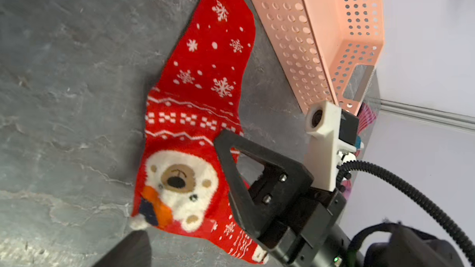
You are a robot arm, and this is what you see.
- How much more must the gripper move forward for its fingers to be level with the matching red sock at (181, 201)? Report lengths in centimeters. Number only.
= 9.8
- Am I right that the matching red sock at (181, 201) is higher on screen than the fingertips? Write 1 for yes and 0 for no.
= 1
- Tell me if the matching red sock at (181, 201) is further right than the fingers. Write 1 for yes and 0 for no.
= 0
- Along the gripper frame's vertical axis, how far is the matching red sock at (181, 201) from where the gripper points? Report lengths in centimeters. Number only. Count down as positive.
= 8.6
